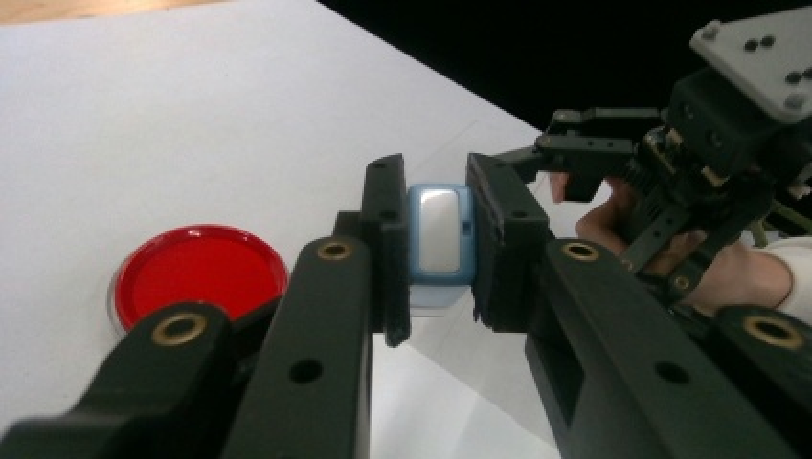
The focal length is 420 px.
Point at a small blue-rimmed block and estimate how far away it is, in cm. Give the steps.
Location: (441, 203)
Edges: (441, 184), (441, 284)
Size in the image = 284 − 184 = 100 px
Real size ≈ 2.5 cm
Distance from the camera = focal length × real size ÷ size in the image = 420 × 2.5 ÷ 100 = 10.5 cm
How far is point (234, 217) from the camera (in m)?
0.249
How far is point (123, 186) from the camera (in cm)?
23.8
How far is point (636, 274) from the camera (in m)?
0.185
